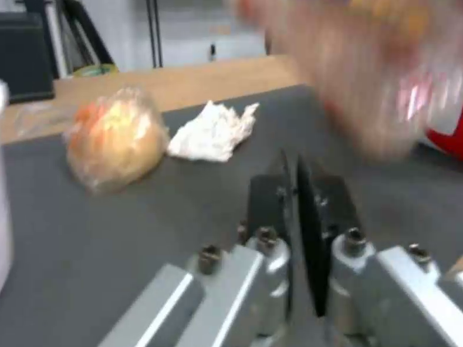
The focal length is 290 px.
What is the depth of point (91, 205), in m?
0.260
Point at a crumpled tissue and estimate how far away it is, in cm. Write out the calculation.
Position in the image: (212, 130)
Endpoints: (178, 129), (250, 133)
Span in pixels = √((250 - 178)² + (133 - 129)²) = 72 px
Physical span ≈ 9.4 cm
Distance = focal length × physical span / span in pixels = 290 × 9.4 / 72 = 37.9 cm
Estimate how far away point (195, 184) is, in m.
0.296
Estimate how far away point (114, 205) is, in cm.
26.1
